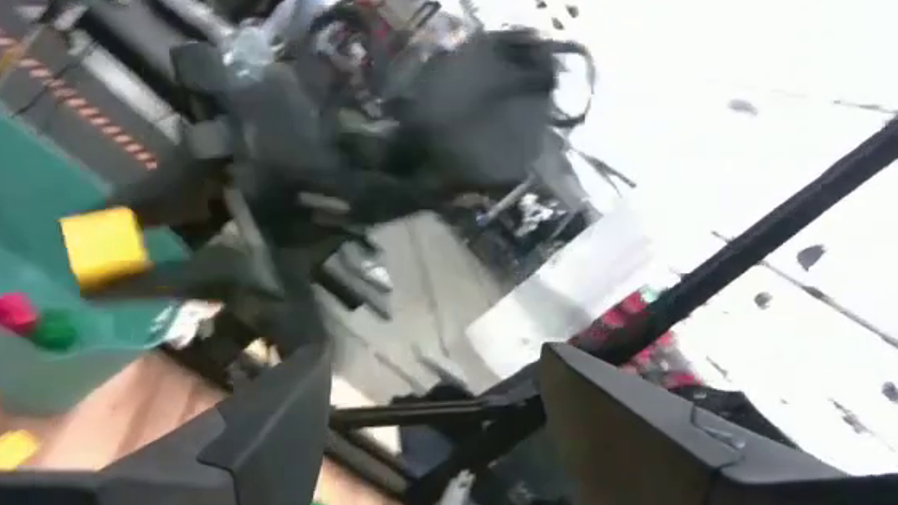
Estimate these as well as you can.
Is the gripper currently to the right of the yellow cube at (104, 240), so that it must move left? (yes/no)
Yes
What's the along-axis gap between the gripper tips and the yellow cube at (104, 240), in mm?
146 mm
